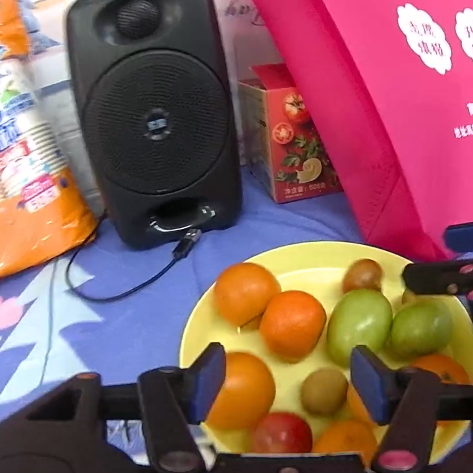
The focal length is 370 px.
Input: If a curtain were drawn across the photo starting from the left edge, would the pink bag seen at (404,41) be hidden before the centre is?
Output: No
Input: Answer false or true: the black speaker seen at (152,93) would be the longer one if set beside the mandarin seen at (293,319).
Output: True
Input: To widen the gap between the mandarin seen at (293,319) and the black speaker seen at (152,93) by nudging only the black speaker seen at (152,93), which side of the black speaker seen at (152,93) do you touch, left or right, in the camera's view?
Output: Right
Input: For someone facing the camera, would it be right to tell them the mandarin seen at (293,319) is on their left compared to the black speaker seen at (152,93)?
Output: Yes
